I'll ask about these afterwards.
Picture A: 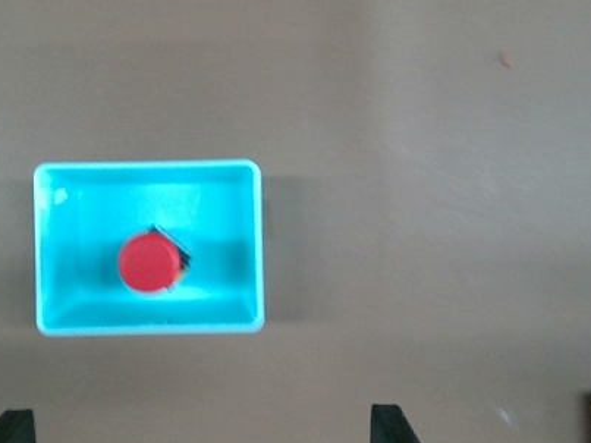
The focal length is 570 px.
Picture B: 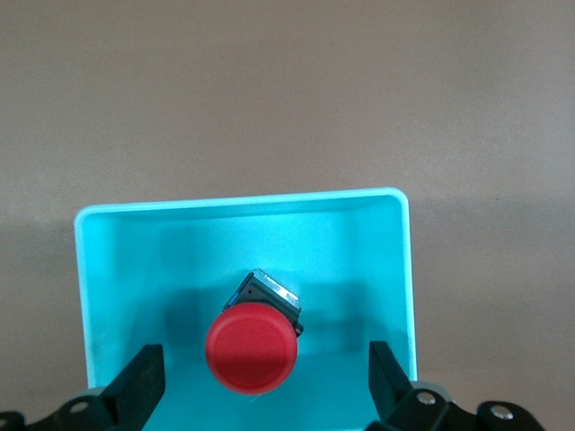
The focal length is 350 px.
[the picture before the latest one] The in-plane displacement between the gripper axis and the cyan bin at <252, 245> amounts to two centimetres right and two centimetres up.
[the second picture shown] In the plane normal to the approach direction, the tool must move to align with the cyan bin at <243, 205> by one centimetre left and seven centimetres up.
